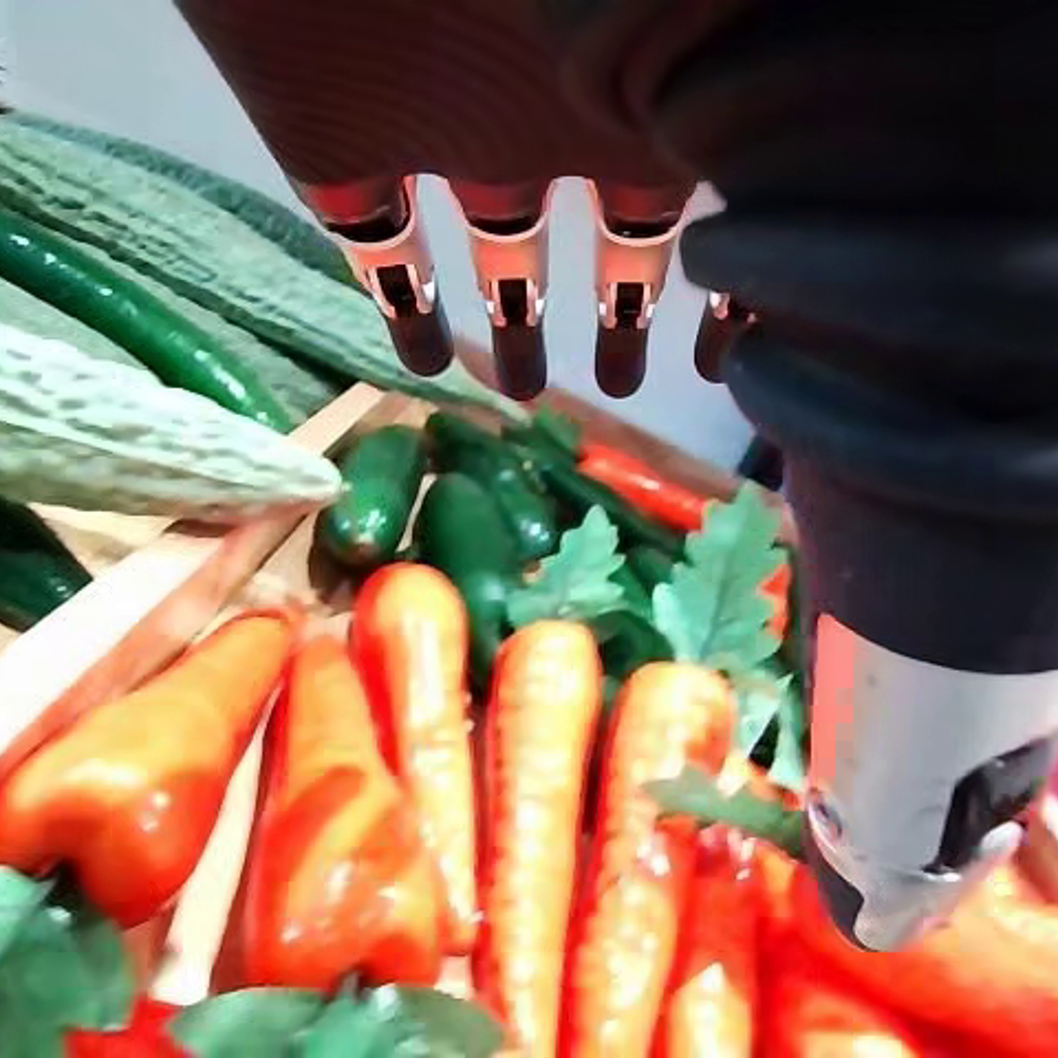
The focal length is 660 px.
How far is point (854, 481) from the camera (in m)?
0.063
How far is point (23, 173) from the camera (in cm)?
37.5
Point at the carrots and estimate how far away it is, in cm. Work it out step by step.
Pixel: (530, 772)
Opposite edges: (483, 831), (577, 843)
Size in the image = √((577 − 483)² + (843 − 831)²) = 95 px
True size ≈ 3.1 cm
Depth = focal length × true size ÷ size in the image = 660 × 3.1 ÷ 95 = 21.5 cm
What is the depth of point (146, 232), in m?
0.377
